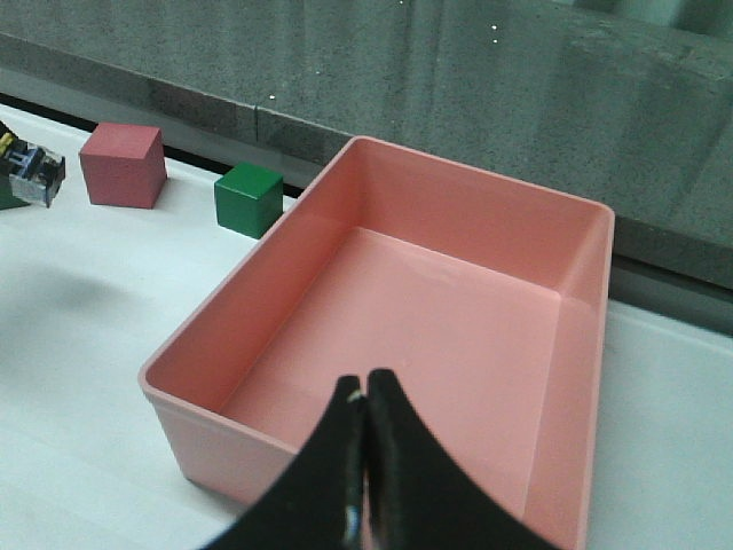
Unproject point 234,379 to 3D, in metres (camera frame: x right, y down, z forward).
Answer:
(-0.093, 0.085, 0.408)

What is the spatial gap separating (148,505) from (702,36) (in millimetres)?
1014

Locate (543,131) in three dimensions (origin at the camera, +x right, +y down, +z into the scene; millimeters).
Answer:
(190, -137, 596)

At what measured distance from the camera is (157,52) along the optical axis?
62.5 cm

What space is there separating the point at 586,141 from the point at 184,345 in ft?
1.50

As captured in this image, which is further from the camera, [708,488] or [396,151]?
[396,151]

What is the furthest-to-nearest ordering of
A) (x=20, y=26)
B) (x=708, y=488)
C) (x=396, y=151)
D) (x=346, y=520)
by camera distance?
(x=20, y=26)
(x=396, y=151)
(x=708, y=488)
(x=346, y=520)

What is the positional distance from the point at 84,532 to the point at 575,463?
0.29m

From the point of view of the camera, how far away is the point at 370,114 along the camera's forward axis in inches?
22.66

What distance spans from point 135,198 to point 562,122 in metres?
0.46

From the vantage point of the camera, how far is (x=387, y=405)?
0.10 metres

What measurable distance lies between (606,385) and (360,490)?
0.45 m

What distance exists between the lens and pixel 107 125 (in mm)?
573

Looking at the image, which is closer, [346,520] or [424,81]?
[346,520]

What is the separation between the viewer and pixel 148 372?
307 mm

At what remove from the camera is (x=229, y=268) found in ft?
1.71

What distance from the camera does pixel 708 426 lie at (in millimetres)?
446

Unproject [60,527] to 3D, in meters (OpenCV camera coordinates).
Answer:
(-0.178, 0.156, 0.334)

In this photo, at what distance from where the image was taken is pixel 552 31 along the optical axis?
2.750 feet

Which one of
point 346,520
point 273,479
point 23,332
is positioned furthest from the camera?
point 23,332

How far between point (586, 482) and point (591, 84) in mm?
558

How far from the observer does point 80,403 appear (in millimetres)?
400

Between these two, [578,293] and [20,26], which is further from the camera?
[20,26]
